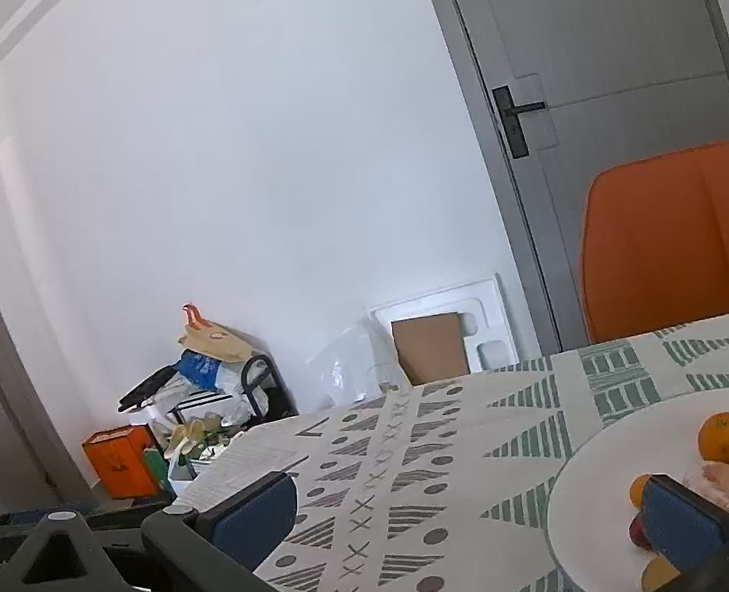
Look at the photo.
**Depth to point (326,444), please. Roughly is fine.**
2ft.

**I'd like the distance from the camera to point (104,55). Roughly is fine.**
6ft.

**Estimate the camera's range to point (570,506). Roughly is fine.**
1ft.

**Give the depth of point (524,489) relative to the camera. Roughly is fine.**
1ft.

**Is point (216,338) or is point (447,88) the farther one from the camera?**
Point (216,338).

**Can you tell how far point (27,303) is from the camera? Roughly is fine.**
8ft.

